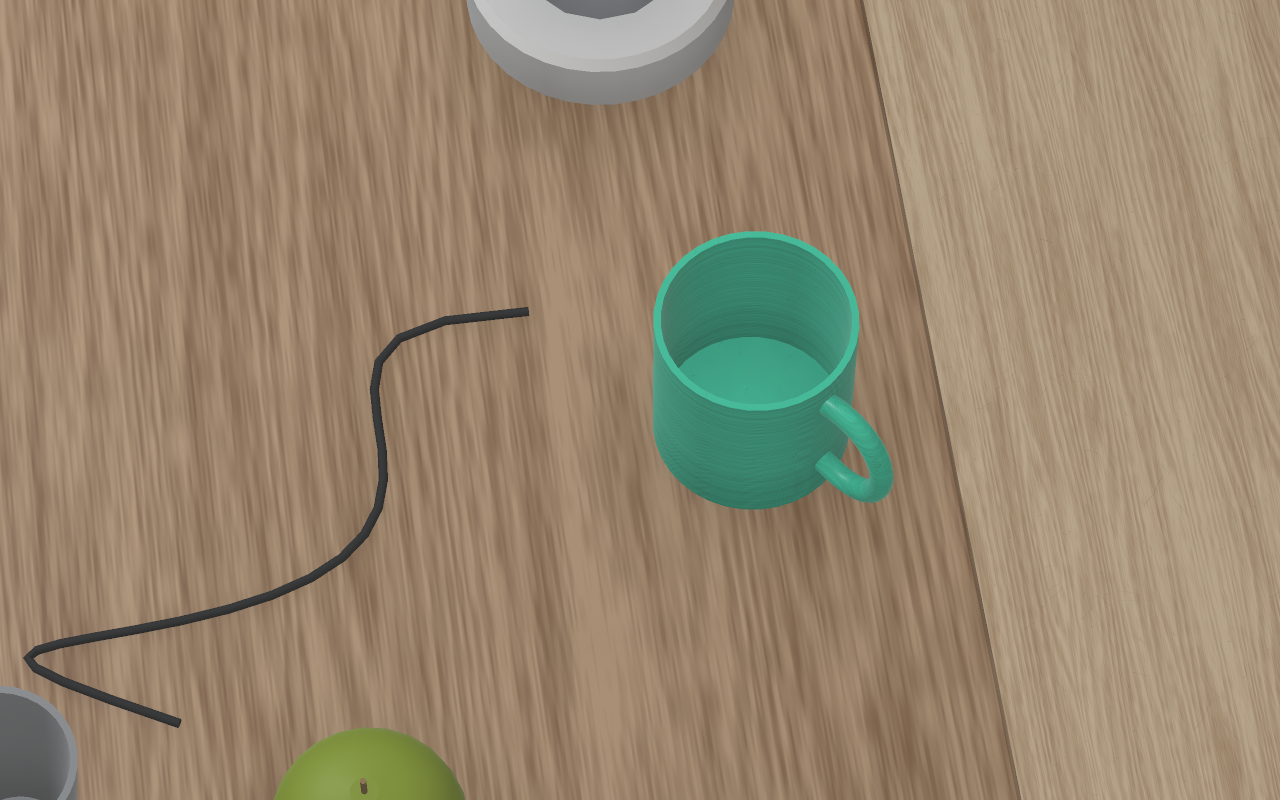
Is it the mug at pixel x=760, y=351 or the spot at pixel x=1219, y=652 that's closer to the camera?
the mug at pixel x=760, y=351
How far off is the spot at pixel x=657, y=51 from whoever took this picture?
about 6 feet
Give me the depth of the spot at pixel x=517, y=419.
about 6 feet
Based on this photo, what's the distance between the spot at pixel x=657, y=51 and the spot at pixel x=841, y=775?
about 1 foot
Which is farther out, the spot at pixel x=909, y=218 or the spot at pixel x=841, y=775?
the spot at pixel x=909, y=218
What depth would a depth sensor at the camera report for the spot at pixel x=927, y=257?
about 9 feet
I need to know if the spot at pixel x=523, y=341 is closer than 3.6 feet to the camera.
no
